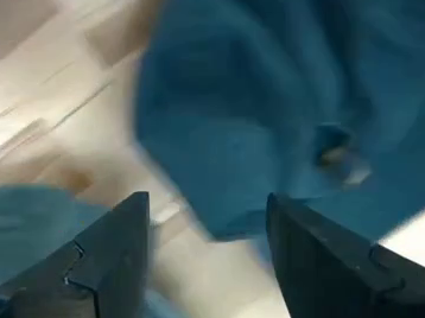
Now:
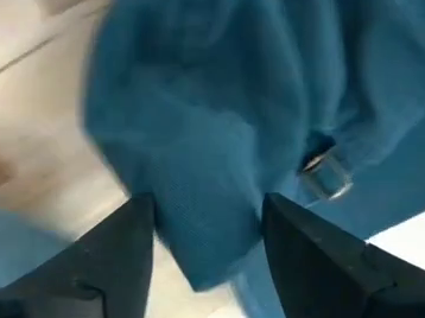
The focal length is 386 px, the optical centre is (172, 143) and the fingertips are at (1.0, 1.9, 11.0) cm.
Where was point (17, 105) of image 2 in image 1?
[91, 131]
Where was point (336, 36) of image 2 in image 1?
[324, 51]
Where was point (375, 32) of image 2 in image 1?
[360, 40]
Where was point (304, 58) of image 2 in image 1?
[299, 71]
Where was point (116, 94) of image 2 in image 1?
[155, 114]
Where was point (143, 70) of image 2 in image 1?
[171, 96]
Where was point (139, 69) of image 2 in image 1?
[169, 95]
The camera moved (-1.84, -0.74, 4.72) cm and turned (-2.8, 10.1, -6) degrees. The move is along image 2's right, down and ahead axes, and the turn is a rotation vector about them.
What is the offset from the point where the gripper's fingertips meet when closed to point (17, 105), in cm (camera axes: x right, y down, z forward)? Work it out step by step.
In image 1: (91, 131)
Lens distortion: small
With the camera's turn undone = (91, 131) rotated by (2.8, -10.1, 6) degrees = (19, 98)
Parallax in y = 98 - 105 = -7 px, too small to triangulate
Estimated depth: about 13.9 cm
Right of the camera = (x - centre x) * depth / focal length = (17 - 172) * 13.9 / 386 = -5.6 cm
Down from the camera = (y - centre y) * depth / focal length = (105 - 143) * 13.9 / 386 = -1.4 cm
Offset = (right, down, depth) - fingertips = (-5.6, -1.4, 13.9) - (1.0, 1.9, 11.0) = (-6.6, -3.3, 2.9) cm
Between the fingers? no
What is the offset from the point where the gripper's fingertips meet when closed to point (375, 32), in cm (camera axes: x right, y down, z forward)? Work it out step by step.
In image 1: (360, 40)
Lens distortion: small
With the camera's turn undone = (360, 40) rotated by (2.8, -10.1, 6) degrees = (293, 43)
Parallax in x = 293 - 375 = -82 px
Pixels from centre = 293 - 172 = 121 px
Depth = (focal length * move right - pixels from centre * move ahead) / parallax = (386 * (-1.84) - 121 * 4.72) / (-82) = (-710.24 - 571.12) / (-82) = -1281.36 / (-82) = 15.6 cm
Right of the camera = (x - centre x) * depth / focal length = (375 - 172) * 15.6 / 386 = 8.2 cm
Down from the camera = (y - centre y) * depth / focal length = (32 - 143) * 15.6 / 386 = -4.5 cm
Offset = (right, down, depth) - fingertips = (8.2, -4.5, 15.6) - (1.0, 1.9, 11.0) = (7.2, -6.4, 4.6) cm
Between the fingers? no
